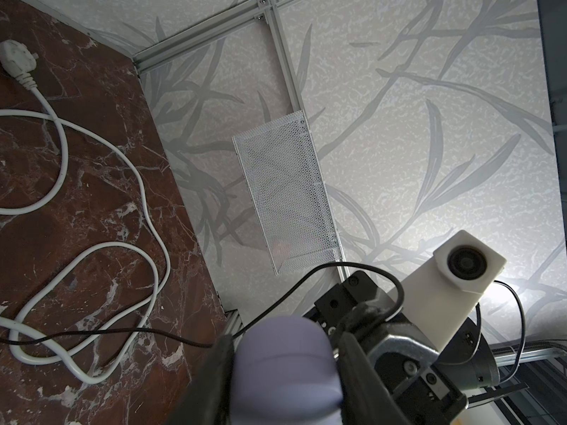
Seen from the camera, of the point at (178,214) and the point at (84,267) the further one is the point at (178,214).
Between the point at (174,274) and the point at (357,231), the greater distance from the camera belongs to the point at (357,231).
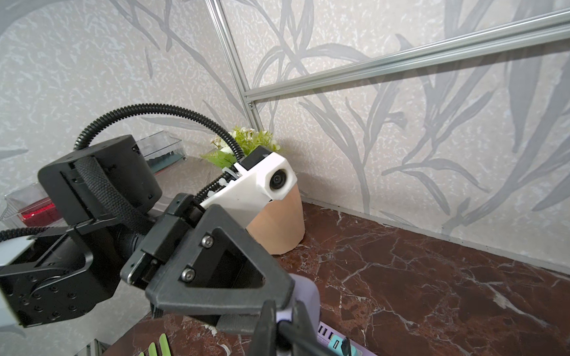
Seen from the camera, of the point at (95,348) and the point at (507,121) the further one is the point at (95,348).
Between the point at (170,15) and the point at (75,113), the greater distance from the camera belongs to the point at (170,15).
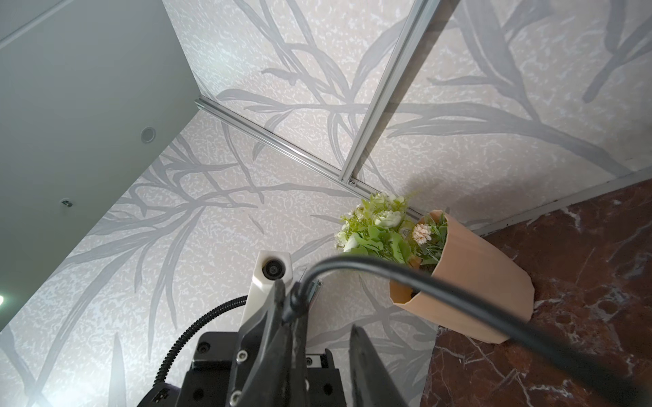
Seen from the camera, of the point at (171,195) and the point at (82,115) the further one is the point at (82,115).
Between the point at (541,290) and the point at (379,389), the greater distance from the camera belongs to the point at (541,290).
